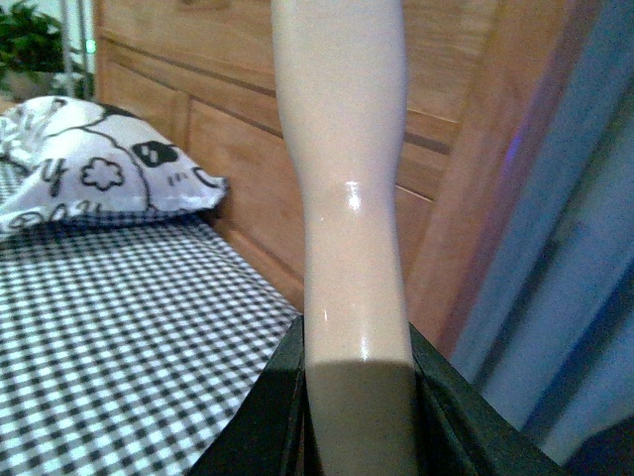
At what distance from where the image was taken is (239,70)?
699mm

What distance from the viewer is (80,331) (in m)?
0.499

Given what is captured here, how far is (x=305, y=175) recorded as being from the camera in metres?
0.104

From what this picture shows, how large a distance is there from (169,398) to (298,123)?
422mm

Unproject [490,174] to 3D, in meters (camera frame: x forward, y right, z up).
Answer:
(0.403, 0.178, 0.071)

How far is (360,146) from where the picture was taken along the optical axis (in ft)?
0.327

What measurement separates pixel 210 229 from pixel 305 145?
2.496ft

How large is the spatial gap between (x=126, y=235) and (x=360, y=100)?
741 millimetres

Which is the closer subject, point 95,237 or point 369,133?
point 369,133

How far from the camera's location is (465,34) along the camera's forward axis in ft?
1.307

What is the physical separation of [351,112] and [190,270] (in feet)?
2.063

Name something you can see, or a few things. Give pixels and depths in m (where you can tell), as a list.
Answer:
- blue curtain (566, 249)
- pale handle (342, 199): 0.095 m

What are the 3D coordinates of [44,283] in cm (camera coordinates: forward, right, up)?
(56.5, -39.5, -5.8)

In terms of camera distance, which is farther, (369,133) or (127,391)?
(127,391)

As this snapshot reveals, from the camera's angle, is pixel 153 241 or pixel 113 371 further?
pixel 153 241

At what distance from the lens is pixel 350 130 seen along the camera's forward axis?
10.0 centimetres

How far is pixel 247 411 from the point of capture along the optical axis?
68 mm

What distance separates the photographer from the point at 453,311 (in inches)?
18.33
